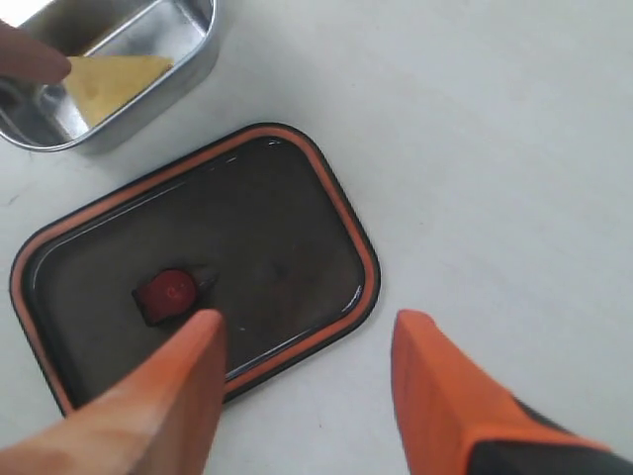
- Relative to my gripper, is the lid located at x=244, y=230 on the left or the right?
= left
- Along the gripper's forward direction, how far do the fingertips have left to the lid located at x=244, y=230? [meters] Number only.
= 0.21
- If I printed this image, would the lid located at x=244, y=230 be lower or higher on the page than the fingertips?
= higher
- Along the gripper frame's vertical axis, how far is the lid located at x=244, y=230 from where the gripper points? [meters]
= 0.05 down
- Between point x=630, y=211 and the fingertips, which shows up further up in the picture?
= point x=630, y=211
